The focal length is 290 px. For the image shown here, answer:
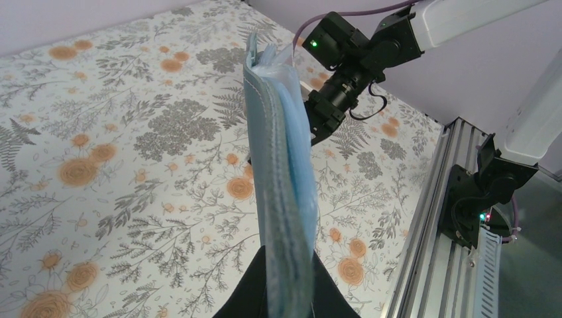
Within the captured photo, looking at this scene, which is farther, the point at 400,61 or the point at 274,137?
the point at 400,61

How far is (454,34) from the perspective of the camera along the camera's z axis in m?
0.36

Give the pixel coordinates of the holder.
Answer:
(281, 166)

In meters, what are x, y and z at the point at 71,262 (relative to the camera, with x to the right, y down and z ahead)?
(-0.237, 0.118, 0.319)

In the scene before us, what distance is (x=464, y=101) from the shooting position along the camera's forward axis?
2.435 feet

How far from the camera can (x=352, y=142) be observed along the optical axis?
58.7cm

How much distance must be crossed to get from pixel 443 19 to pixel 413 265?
35.5cm

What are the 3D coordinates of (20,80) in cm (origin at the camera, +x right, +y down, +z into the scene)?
(-41.1, -12.2, 44.6)

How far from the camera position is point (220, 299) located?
34.0 centimetres

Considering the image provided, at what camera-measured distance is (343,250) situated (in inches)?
16.90

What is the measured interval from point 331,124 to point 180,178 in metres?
0.24

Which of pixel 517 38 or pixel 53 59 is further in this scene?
pixel 517 38

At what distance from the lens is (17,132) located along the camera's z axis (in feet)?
1.29

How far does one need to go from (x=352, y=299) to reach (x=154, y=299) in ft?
0.82

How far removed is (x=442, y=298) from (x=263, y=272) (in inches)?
18.36

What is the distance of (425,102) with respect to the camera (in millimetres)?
793

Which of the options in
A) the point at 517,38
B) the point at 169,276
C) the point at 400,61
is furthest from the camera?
the point at 517,38

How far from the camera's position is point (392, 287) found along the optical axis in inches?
16.33
